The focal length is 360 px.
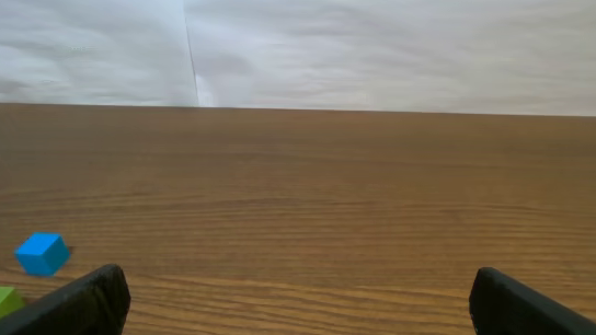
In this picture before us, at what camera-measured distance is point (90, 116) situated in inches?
24.44

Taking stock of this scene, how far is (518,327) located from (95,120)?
66.4 centimetres

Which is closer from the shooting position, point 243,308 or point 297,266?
point 243,308

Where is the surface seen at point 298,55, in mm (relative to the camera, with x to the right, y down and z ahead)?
(1, -183, 590)

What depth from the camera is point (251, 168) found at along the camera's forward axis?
18.76 inches

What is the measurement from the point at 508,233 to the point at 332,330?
8.63 inches

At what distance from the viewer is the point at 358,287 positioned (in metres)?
0.310

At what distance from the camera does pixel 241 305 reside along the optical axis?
29.4 cm

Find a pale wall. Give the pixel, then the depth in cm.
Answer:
(388,39), 56.4 cm

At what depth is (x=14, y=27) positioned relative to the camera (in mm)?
604

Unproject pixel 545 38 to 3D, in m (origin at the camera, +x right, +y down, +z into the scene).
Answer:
(0.375, -0.195, 0.545)

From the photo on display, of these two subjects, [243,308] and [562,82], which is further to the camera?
[562,82]

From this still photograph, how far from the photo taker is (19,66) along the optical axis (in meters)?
0.641

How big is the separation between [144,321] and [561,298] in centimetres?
34.6

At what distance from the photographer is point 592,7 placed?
1.696ft

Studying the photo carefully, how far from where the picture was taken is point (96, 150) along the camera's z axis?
519mm

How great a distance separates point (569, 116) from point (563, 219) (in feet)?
1.044

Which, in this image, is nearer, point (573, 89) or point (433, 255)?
point (433, 255)
